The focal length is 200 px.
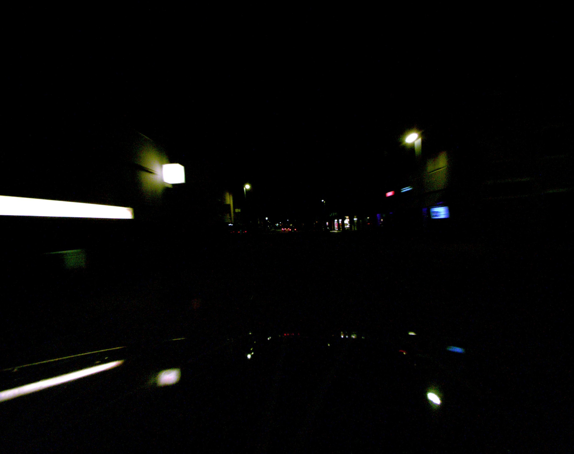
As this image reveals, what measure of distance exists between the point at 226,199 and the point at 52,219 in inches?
595

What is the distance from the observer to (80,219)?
215 inches

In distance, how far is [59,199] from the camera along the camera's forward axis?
201 centimetres

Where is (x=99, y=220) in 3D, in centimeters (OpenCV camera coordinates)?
(-564, -27, 603)

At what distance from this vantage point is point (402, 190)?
1566 centimetres

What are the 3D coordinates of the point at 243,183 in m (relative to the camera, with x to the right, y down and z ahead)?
(-6.87, -6.92, 30.90)

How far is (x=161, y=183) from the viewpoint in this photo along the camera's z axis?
9091mm

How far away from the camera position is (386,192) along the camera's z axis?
1875 centimetres

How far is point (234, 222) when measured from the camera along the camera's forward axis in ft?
74.8

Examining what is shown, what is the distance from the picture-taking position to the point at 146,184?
8158 mm

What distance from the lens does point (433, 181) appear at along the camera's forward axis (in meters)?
12.3

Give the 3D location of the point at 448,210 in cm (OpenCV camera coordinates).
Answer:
(897, -104, 1131)

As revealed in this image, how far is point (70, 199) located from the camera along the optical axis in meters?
2.10

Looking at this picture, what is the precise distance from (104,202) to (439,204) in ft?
52.7

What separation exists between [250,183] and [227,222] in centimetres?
2879
